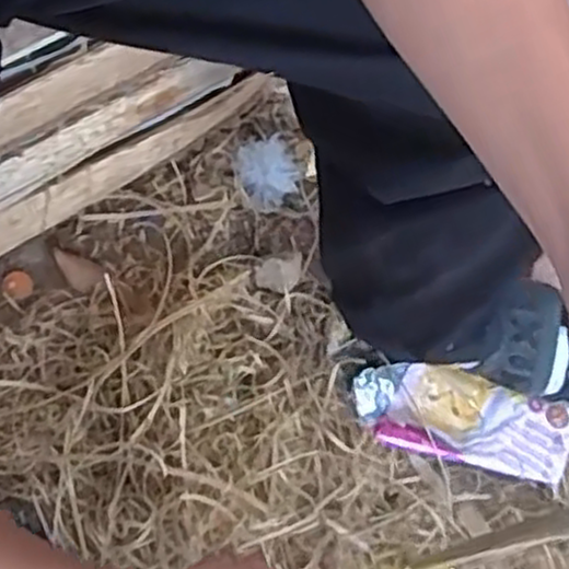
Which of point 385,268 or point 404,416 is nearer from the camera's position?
point 385,268

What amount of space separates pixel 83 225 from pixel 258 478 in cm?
29.6

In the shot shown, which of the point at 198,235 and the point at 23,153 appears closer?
the point at 23,153

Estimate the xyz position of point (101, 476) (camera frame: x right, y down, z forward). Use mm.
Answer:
(-167, 173, 759)

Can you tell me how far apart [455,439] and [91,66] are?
1.585 ft

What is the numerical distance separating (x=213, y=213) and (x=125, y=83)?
9.45 inches

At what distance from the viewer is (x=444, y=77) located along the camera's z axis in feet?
1.050

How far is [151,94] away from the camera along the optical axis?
0.642 metres

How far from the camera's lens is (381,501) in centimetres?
79.0

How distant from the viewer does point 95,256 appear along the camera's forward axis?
80.4 cm

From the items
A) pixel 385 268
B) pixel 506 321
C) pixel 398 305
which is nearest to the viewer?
pixel 385 268

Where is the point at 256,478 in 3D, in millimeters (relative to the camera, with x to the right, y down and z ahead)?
(-26, 174, 759)

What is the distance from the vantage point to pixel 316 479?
790 millimetres

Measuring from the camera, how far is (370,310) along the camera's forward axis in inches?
26.29

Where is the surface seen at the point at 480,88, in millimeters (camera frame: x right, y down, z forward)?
(74, -74, 304)

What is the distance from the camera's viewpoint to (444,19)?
307 millimetres

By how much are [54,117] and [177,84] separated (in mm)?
121

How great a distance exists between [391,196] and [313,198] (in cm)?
39.5

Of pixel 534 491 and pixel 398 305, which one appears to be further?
pixel 534 491

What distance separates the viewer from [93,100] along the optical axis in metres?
0.588

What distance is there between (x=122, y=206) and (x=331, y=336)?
247 millimetres

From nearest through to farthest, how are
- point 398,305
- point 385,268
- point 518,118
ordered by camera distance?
point 518,118 < point 385,268 < point 398,305

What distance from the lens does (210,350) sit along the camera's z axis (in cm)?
77.6
